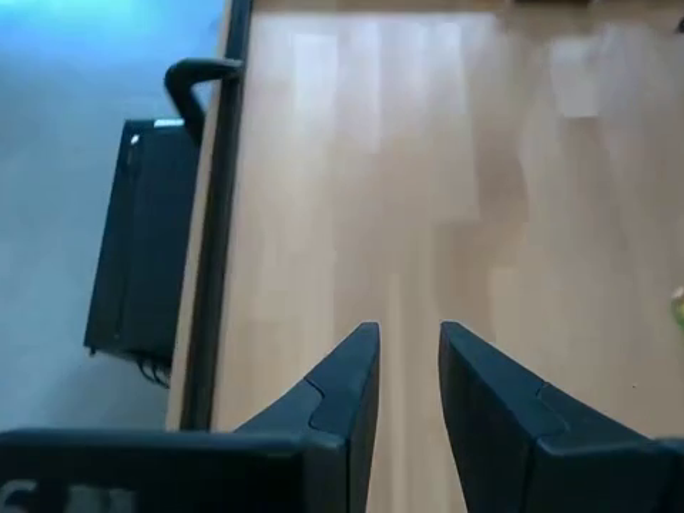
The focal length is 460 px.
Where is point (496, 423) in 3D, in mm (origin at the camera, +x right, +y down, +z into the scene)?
(24, 25, 69)

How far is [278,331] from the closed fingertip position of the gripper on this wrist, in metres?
0.316

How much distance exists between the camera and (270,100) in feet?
1.698

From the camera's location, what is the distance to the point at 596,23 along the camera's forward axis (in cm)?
55.1

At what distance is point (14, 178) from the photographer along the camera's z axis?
1.538 meters

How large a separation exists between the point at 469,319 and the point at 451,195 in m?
0.129

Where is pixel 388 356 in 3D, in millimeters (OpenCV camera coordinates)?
(41, 88, 402)

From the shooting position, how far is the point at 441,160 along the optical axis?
0.480 metres

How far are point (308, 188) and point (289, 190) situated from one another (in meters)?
0.019

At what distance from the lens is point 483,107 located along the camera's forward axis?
1.656 feet

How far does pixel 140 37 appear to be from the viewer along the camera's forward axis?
178.4 centimetres

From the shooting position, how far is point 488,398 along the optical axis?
0.234 ft

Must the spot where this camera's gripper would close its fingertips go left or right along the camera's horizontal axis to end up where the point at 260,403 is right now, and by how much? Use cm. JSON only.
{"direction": "left", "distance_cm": 8.4}

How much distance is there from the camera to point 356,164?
0.481 metres

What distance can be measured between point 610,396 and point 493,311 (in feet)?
0.394

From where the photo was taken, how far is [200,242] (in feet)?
1.432

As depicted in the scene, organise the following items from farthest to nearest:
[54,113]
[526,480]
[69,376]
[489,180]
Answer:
[54,113] → [69,376] → [489,180] → [526,480]

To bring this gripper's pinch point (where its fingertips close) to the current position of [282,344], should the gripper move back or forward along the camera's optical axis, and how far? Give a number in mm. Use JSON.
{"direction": "forward", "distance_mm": 300}

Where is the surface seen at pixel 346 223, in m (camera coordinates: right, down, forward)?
(0.006, -0.033, 0.454)

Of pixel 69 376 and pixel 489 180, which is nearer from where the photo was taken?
pixel 489 180

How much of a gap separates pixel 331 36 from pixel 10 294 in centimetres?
130.9

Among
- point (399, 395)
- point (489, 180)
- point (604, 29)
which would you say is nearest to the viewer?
point (399, 395)

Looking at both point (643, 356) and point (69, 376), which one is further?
point (69, 376)

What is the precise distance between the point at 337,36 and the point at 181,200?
1.495ft

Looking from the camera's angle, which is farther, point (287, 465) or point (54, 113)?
point (54, 113)

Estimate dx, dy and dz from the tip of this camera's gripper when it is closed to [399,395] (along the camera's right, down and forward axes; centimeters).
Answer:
(3.4, 9.8, 27.9)
